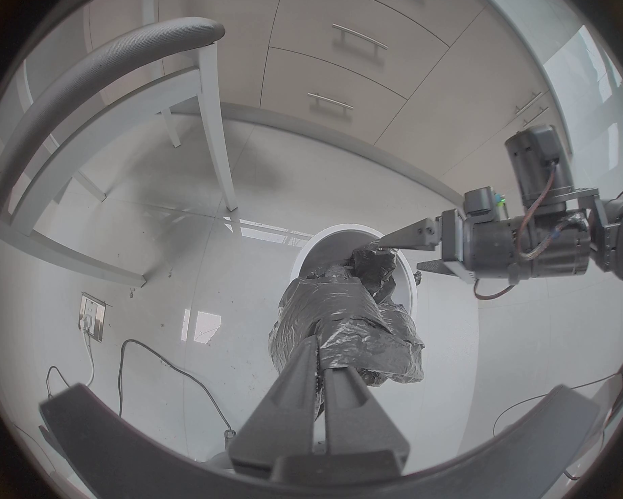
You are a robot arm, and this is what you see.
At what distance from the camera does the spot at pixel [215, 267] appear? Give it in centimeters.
Roughly 43.1 cm from the viewpoint.
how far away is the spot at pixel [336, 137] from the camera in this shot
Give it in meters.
The depth is 0.653 m.
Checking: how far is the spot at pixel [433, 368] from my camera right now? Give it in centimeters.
Somewhere near 51.6 cm.
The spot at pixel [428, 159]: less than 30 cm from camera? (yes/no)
no
